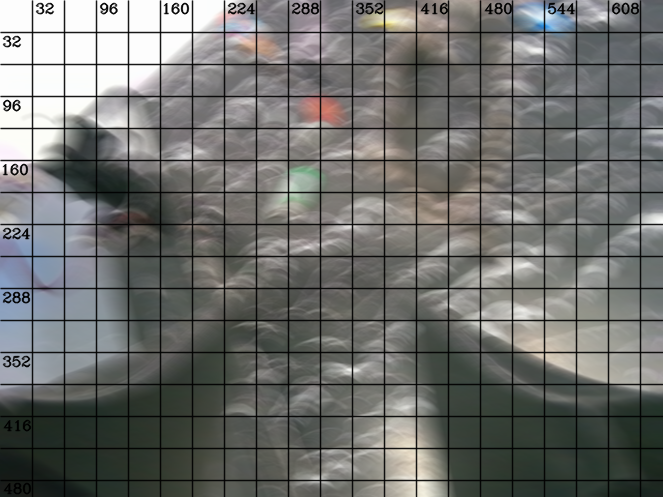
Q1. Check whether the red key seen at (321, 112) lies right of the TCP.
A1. No

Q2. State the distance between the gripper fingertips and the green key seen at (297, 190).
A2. 0.352 m

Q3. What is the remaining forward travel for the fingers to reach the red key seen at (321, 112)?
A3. 0.392 m

